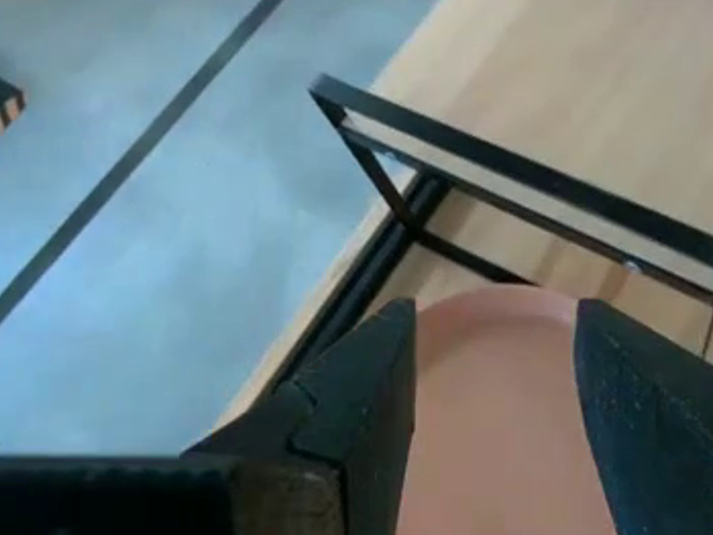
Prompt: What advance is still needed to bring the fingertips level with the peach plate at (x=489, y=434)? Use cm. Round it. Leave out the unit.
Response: 23

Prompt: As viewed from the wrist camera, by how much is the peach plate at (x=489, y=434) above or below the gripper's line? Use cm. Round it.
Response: down by 20

